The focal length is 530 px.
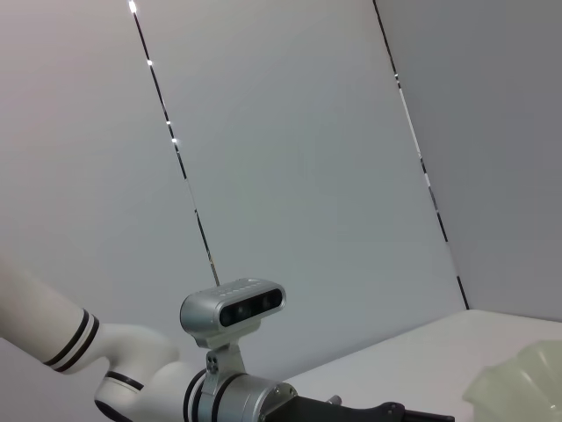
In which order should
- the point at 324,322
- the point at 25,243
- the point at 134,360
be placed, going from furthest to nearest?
the point at 324,322, the point at 25,243, the point at 134,360

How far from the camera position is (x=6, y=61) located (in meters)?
0.803

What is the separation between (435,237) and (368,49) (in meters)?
0.354

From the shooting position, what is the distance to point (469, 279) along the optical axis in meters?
0.925

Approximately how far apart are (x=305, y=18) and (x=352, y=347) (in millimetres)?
568

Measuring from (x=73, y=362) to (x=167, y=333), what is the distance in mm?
406

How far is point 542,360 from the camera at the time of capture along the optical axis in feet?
1.715

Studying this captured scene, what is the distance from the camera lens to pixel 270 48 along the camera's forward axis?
0.901 meters

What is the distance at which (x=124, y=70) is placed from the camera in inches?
33.20

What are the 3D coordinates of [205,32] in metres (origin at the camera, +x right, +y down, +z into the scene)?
(-0.133, -0.295, 0.877)

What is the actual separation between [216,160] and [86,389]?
397 mm

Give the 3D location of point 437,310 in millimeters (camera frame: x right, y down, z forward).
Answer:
(266, 174, 944)

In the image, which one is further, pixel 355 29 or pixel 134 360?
pixel 355 29

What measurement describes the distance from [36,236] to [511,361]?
0.658 meters

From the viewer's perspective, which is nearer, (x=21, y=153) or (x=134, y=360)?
(x=134, y=360)

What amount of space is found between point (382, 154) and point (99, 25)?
0.507 m

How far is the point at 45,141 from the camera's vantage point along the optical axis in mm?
809

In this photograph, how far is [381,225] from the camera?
3.056 ft

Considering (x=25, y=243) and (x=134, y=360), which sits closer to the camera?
(x=134, y=360)

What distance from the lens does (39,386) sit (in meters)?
0.770

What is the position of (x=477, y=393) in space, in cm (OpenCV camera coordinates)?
(17.1, 16.3, 48.3)

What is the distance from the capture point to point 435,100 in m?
0.870

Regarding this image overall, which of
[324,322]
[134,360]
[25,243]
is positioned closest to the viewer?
[134,360]
